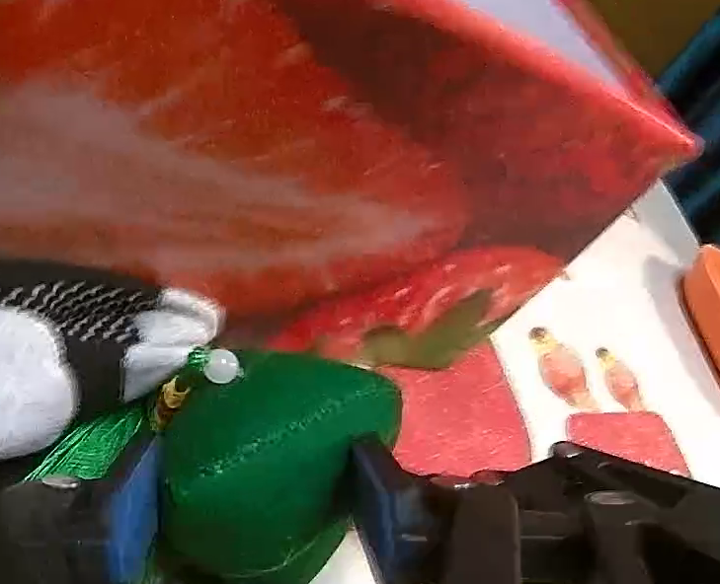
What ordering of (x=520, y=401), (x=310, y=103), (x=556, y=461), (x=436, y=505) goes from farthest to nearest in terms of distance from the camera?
(x=520, y=401)
(x=556, y=461)
(x=310, y=103)
(x=436, y=505)

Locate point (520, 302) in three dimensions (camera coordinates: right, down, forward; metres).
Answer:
(0.055, 0.004, 0.252)

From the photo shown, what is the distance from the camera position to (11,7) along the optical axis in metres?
0.110

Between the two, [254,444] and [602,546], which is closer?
[602,546]

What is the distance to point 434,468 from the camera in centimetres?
24.9

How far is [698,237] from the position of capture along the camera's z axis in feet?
2.615

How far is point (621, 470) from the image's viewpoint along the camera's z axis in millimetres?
189

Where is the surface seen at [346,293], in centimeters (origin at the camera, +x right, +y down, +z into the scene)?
(-0.4, 0.0, 21.4)

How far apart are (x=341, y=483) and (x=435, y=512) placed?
0.037 m

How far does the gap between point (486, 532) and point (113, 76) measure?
0.103m

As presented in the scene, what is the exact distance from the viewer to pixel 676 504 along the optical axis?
0.587 feet

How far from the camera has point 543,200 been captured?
0.673ft

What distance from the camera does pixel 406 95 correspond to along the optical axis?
0.516 ft

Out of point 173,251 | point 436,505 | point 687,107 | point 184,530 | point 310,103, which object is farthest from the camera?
point 687,107

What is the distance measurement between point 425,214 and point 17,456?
0.387ft

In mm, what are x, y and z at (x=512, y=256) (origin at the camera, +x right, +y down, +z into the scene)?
(47, -11, 225)

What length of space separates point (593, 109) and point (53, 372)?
0.144 metres

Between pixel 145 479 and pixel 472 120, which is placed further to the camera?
pixel 472 120

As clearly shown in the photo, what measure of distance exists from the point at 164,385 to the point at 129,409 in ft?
0.034

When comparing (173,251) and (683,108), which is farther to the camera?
(683,108)

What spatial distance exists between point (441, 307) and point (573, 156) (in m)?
0.070

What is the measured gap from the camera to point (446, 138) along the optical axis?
6.77 inches

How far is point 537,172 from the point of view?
0.633 feet
